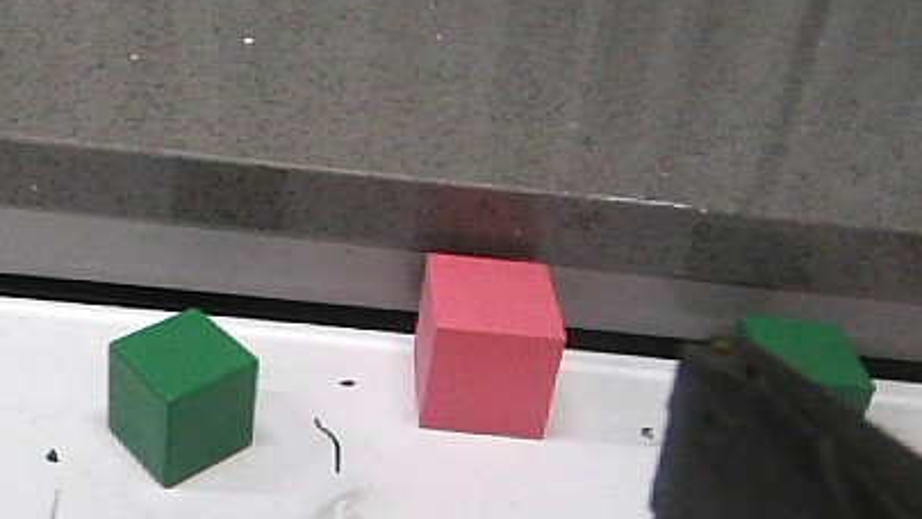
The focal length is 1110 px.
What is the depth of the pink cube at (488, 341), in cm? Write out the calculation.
Actual size ≈ 8.1 cm
Edges: (480, 430), (497, 260)
Apparent size = √((497 - 480)² + (430 - 260)²) = 171 px
Distance = focal length · actual size / apparent size = 1110 · 8.1 / 171 = 52.6 cm
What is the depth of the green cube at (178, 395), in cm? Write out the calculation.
Actual size ≈ 7.4 cm
Edges: (111, 429), (254, 358)
Apparent size = √((254 - 111)² + (429 - 358)²) = 160 px
Distance = focal length · actual size / apparent size = 1110 · 7.4 / 160 = 51.3 cm
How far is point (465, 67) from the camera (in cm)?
67.6
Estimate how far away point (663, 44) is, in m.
0.741
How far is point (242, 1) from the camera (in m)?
0.740
